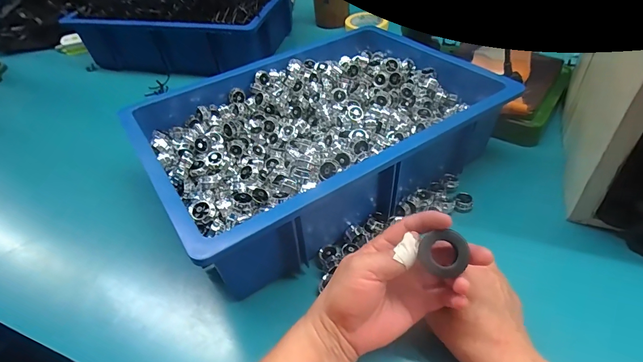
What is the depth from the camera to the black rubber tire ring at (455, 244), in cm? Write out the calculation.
Opposite edges: (417, 255), (470, 255)
Physical size parallel to the image plane: about 4.2 cm
Size in pixels = 470 - 417 = 53 px
Focal length: about 360 px
Depth = focal length * physical size / size in pixels = 360 * 4.2 / 53 = 28.5 cm
